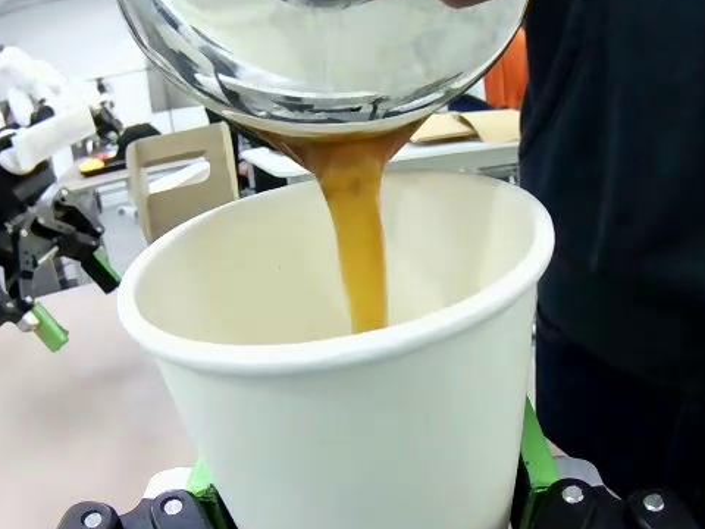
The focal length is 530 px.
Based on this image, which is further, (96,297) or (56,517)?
(96,297)

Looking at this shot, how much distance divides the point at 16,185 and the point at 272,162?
134.2cm

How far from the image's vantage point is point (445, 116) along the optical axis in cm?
178.3

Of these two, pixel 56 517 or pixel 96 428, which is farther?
pixel 96 428

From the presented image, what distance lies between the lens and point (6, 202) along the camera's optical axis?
0.353m

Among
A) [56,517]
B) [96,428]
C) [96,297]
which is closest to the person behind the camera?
[56,517]

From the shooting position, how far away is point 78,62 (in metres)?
5.280

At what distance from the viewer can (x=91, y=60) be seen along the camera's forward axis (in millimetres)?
5340

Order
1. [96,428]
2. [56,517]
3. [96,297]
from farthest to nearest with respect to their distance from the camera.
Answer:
[96,297] → [96,428] → [56,517]

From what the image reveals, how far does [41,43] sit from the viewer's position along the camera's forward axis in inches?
197.79

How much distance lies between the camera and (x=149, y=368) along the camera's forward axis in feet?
1.695

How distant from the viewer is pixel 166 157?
1.520ft

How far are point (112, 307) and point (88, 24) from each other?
5.991 m

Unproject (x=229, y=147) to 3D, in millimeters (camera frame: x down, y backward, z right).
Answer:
(-117, -517, -122)

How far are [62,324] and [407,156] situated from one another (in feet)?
3.817

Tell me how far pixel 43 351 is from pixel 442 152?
4.377ft

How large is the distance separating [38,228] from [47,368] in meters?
0.213

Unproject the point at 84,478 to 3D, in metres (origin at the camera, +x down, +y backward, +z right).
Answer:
(0.165, -0.359, -0.210)

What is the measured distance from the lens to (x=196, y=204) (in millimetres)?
499

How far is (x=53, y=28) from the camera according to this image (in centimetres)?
504.2

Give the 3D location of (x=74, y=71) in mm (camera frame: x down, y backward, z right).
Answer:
(-2230, -5284, -3169)

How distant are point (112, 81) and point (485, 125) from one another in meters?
5.145
